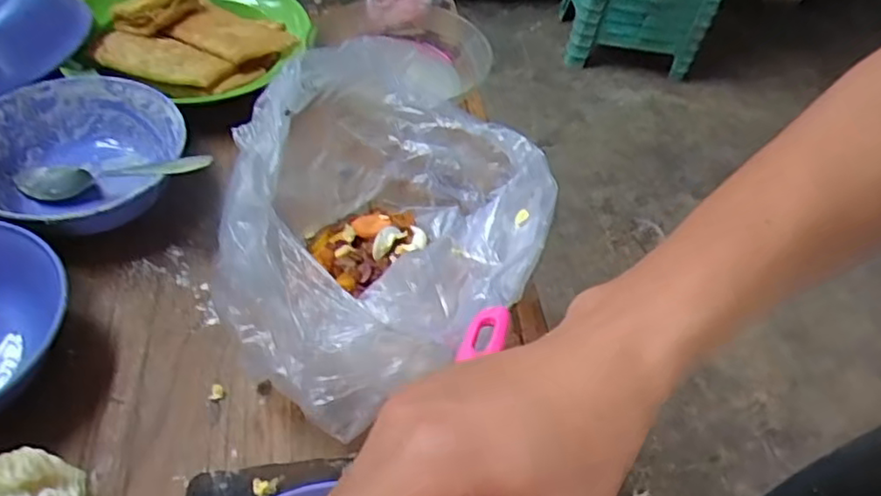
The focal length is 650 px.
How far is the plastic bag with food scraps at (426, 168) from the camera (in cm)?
40.4
